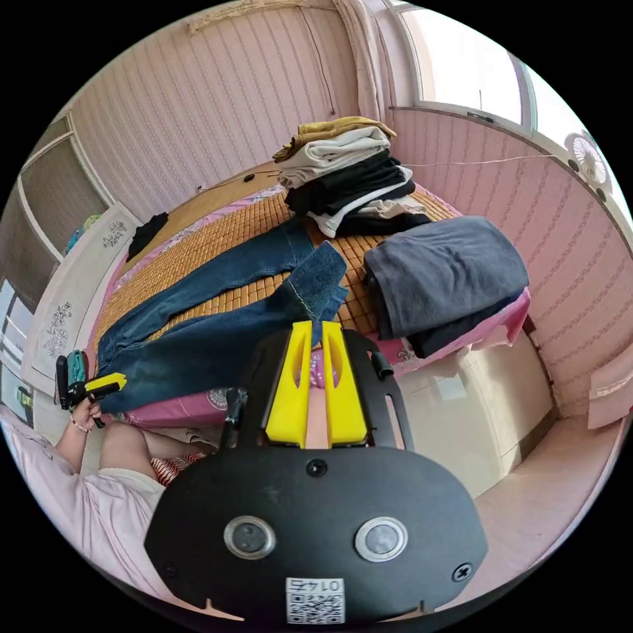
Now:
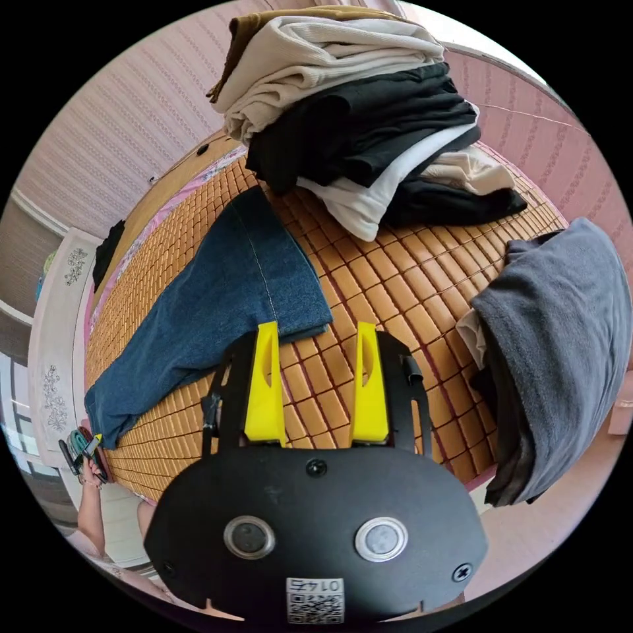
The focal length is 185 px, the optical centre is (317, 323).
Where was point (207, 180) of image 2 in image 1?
[254, 202]
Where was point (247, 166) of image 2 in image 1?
[284, 201]
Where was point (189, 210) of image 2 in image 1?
[240, 218]
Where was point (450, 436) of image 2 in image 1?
[357, 308]
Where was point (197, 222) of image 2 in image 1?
[246, 225]
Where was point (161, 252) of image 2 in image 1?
[215, 237]
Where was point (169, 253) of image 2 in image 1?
[223, 238]
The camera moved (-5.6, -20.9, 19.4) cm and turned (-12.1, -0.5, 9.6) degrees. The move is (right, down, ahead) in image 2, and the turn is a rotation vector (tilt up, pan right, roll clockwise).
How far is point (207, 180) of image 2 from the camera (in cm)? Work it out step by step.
In image 1: (254, 202)
Lens distortion: too large to triangulate
Depth by eye ≈ 38.8 cm
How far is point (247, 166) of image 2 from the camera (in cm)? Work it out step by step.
In image 1: (284, 201)
Lens distortion: too large to triangulate
Depth by eye ≈ 22.6 cm
